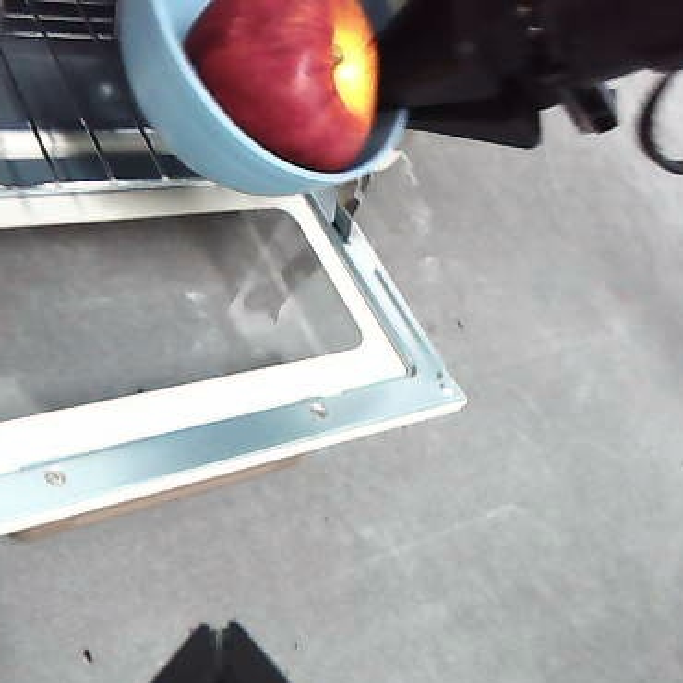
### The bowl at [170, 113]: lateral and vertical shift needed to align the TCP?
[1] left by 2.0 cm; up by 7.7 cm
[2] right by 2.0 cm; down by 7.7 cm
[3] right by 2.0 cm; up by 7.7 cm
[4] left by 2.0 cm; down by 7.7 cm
1

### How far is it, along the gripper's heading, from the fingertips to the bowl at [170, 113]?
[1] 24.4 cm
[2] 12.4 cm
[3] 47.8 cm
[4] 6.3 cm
1

